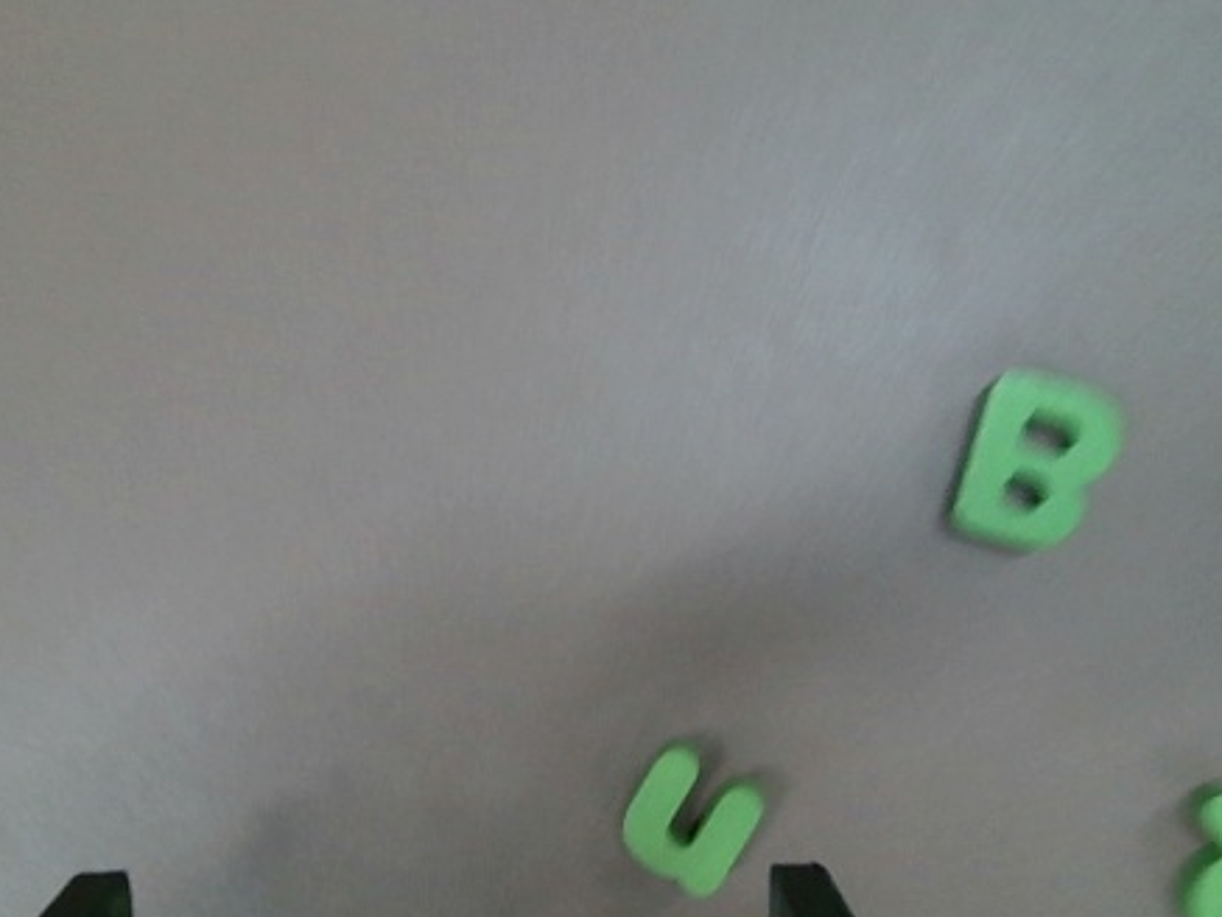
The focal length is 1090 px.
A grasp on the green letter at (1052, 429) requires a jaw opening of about 2.0 cm.
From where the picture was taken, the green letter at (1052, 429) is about 17.3 cm away.
